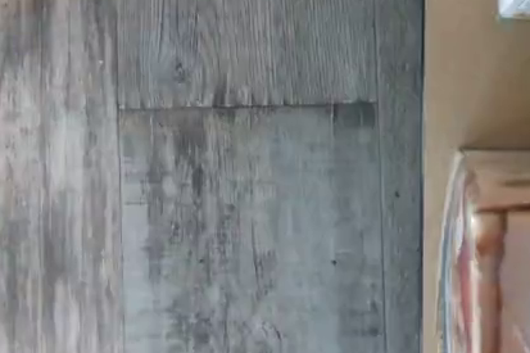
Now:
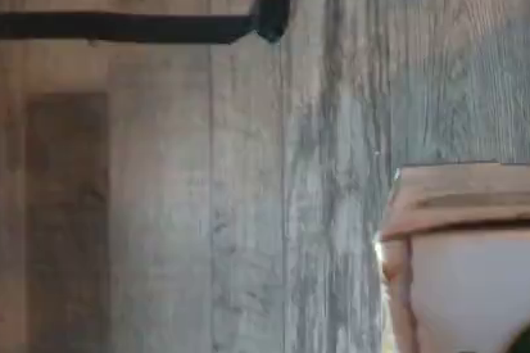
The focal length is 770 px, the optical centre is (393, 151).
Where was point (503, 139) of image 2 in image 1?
[260, 42]
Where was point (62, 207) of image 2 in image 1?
out of view
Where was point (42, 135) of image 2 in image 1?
out of view
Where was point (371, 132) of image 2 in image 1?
[94, 35]
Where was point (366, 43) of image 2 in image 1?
out of view
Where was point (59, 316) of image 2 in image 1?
out of view
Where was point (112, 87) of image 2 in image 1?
out of view
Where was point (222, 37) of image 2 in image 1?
out of view
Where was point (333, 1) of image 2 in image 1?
out of view
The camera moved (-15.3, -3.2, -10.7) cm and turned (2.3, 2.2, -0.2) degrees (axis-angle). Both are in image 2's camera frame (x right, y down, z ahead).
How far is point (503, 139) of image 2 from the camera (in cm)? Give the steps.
Match in image 1: (260, 42)
Lens distortion: small
With the camera's turn undone = (260, 42) rotated by (-2.3, -2.2, 0.2) degrees = (230, 72)
Disparity in x = 230 - 503 = -273 px
Pixels from centre = 230 - 393 = -163 px
Depth = (focal length * move right - pixels from centre * move ahead) / disparity = (770 * (-15.3) - (-163) * (-10.7)) / (-273) = (-11781 - 1744.1) / (-273) = -13525.1 / (-273) = 49.5 cm
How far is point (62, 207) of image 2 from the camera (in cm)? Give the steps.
Match in image 1: out of view, so can't triangulate
Depth by eye ~ 50.7 cm
